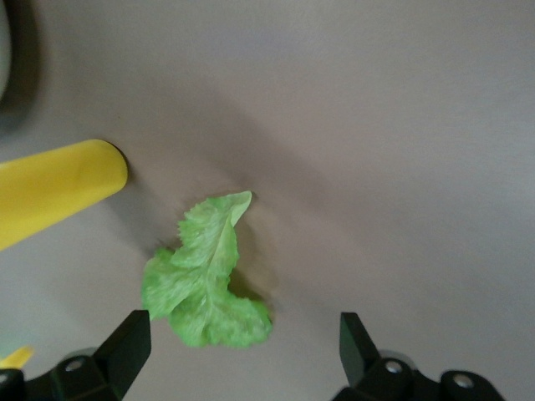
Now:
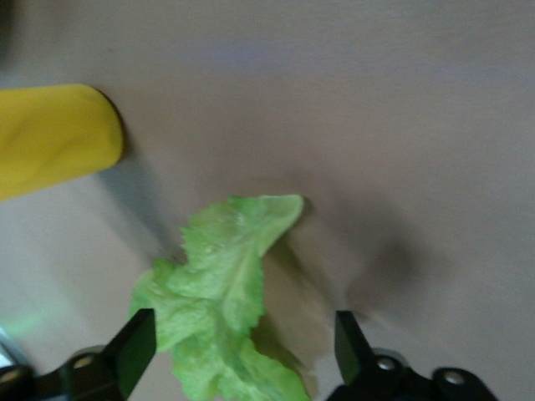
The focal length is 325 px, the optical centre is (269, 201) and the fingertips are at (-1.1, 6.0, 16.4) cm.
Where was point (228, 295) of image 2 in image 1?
[212, 259]
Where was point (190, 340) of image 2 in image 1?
[185, 303]
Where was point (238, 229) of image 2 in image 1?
[215, 217]
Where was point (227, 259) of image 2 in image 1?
[209, 237]
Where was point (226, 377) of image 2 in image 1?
[213, 323]
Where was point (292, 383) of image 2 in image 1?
[260, 312]
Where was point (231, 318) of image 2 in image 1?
[217, 271]
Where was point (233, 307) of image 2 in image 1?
[216, 265]
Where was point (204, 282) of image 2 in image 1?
[196, 255]
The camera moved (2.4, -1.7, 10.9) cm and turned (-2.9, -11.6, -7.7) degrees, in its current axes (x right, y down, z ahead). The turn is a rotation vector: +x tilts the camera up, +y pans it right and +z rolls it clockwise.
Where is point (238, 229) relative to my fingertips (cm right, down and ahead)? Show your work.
Match in image 1: (215, 217)
Lens distortion: small
Without the rotation = (215, 217) rotated by (2.9, 11.6, 7.7) degrees = (281, 198)
Parallax in x = 281 − 238 = 43 px
Pixels from centre = 281 − 269 = 12 px
Depth = (focal length × move right − pixels from centre × move ahead) / parallax = (325 × 2.4 − 12 × 10.9) / 43 = (780 − 130.8) / 43 = 649.2 / 43 = 15.1 cm
Right of the camera = (x − centre x) × depth / focal length = (238 − 269) × 15.1 / 325 = -1.4 cm
Down from the camera = (y − centre y) × depth / focal length = (229 − 201) × 15.1 / 325 = 1.3 cm
Offset = (right, down, depth) − fingertips = (-1.4, 1.3, 15.1) − (-1.1, 6.0, 16.4) = (-0.3, -4.7, -1.3) cm
Between the fingers? no
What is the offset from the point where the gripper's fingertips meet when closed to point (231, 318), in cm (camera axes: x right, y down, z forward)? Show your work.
Match in image 1: (217, 271)
Lens distortion: small
Without the rotation = (217, 271) rotated by (2.9, 11.6, 7.7) degrees = (276, 250)
Parallax in y = 250 − 318 = -68 px
Pixels from centre = 250 − 201 = 49 px
Depth = (focal length × move down − pixels from centre × move ahead) / parallax = (325 × (-1.7) − 49 × 10.9) / (-68) = (-552.5 − 534.1) / (-68) = -1086.6 / (-68) = 16.0 cm
Right of the camera = (x − centre x) × depth / focal length = (231 − 269) × 16.0 / 325 = -1.9 cm
Down from the camera = (y − centre y) × depth / focal length = (318 − 201) × 16.0 / 325 = 5.8 cm
Offset = (right, down, depth) − fingertips = (-1.9, 5.8, 16.0) − (-1.1, 6.0, 16.4) = (-0.8, -0.2, -0.4) cm
Between the fingers? yes
